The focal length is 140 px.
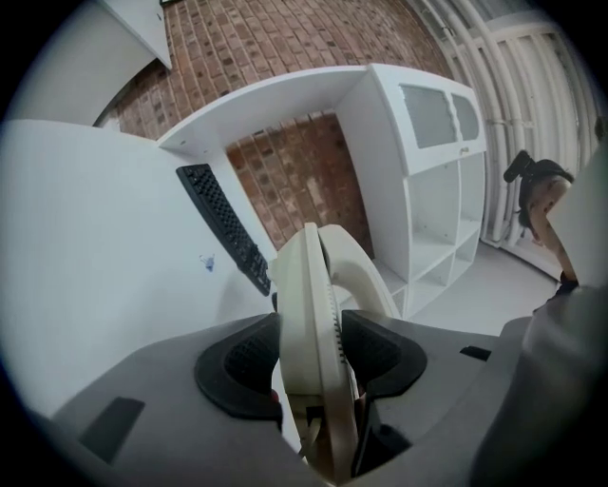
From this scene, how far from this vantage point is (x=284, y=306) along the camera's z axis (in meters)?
0.095

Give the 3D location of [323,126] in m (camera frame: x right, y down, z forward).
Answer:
(0.071, -0.509, 0.518)

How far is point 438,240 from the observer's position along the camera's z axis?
601 mm

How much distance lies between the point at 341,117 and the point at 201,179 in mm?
526

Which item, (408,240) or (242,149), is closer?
(408,240)

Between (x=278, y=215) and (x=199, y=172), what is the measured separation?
0.366 m

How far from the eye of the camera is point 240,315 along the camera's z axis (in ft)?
1.015

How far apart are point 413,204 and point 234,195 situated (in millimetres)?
858

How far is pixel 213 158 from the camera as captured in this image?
0.391 m

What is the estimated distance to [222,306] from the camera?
0.265 meters

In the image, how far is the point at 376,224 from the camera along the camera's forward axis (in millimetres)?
594

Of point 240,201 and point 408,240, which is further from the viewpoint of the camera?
point 240,201

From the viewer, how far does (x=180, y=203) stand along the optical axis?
9.92 inches

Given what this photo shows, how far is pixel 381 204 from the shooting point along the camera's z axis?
19.53 inches

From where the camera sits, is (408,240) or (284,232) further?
(284,232)

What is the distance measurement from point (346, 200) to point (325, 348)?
2.213 feet

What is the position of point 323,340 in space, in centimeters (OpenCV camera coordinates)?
(1.0, 5.6, 7.5)

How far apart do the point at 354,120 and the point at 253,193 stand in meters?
0.479

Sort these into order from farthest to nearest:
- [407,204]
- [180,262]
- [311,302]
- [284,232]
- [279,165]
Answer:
[284,232]
[279,165]
[407,204]
[180,262]
[311,302]

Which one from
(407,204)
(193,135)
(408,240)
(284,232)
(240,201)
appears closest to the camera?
(193,135)

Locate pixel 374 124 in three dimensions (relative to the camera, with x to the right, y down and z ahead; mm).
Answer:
(193, -341, 318)

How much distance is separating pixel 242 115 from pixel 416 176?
0.784 metres

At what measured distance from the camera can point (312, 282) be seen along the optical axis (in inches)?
3.83
